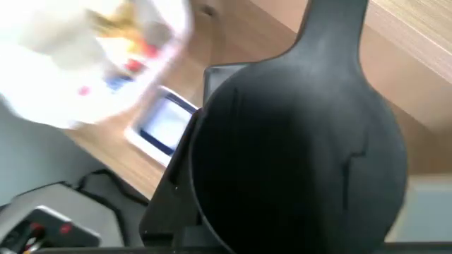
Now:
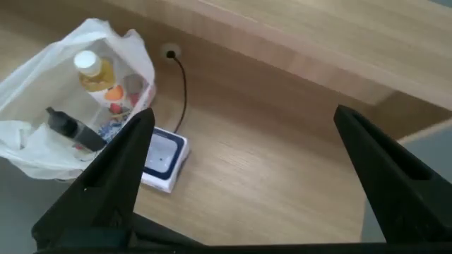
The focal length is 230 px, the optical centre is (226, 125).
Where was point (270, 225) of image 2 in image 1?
out of view
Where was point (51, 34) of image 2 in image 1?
out of view
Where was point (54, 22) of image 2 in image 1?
out of view
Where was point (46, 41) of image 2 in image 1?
out of view
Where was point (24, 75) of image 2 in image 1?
out of view
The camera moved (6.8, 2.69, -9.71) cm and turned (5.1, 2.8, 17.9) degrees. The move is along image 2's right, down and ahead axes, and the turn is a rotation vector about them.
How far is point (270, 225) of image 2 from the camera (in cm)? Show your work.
In image 1: out of view, so can't triangulate
Depth by eye ~ 45.0 cm
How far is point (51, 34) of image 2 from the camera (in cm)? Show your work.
In image 1: out of view, so can't triangulate
Depth by eye ~ 56.1 cm
